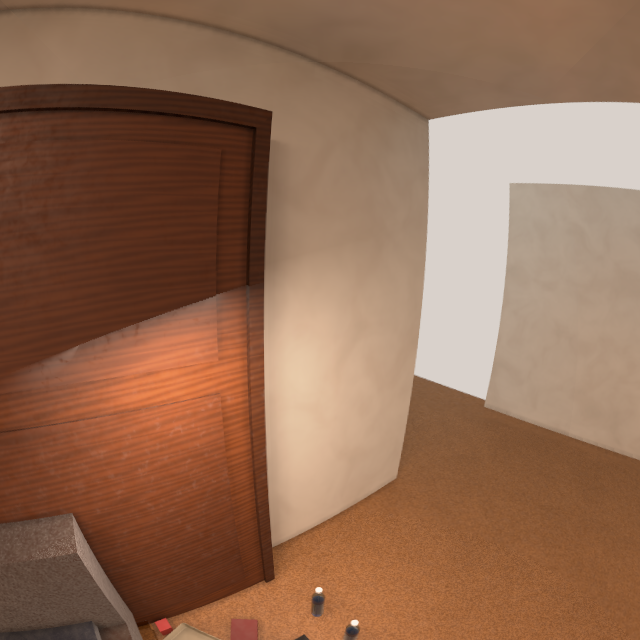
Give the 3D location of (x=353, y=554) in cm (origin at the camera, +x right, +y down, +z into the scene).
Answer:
(21.7, 151.6, 174.5)

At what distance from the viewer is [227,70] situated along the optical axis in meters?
1.074

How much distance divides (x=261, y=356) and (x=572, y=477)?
3132mm

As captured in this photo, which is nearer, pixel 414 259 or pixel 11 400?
pixel 11 400

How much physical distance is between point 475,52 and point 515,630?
9.730 ft

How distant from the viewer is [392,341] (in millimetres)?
2094

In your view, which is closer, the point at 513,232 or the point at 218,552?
the point at 218,552

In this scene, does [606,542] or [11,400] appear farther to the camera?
[606,542]

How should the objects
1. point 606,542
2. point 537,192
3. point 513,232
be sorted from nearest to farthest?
point 606,542 → point 537,192 → point 513,232

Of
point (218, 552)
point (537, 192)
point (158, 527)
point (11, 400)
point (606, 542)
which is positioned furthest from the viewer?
point (537, 192)

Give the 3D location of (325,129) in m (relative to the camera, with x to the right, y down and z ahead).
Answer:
(0.027, -0.949, 1.451)

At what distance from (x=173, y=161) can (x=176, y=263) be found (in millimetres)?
328

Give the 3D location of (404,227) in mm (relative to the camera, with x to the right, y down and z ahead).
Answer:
(530, -581, 1964)

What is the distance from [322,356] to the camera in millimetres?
1726

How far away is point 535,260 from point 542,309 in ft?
1.861

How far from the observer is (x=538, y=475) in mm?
2367

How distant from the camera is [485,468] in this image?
2.592 metres

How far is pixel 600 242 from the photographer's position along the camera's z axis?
8.282 ft

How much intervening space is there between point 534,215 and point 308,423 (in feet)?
11.046

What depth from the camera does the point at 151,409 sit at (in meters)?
0.982

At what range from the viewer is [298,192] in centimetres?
143.6

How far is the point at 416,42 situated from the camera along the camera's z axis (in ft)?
3.479

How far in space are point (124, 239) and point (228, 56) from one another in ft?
3.074
